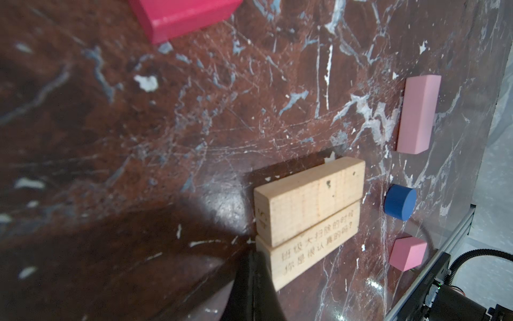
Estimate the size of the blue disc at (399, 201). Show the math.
Physical size ≈ 2.9 cm
Edges: (385, 197), (414, 206)
Apparent size = √((414 − 385)² + (206 − 197)²) = 30 px
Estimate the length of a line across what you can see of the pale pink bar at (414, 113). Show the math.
Physical size ≈ 3.0 cm
Edges: (401, 111), (434, 116)
Apparent size = √((434 − 401)² + (116 − 111)²) = 33 px
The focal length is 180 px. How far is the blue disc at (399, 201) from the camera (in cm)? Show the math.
Distance = focal length × physical size / apparent size = 180 × 2.9 / 30 = 17.4 cm
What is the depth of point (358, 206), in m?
0.122
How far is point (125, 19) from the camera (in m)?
0.055
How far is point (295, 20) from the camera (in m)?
0.086
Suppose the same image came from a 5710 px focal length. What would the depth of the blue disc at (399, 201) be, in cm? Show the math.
Distance = focal length × physical size / apparent size = 5710 × 2.9 / 30 = 552.0 cm
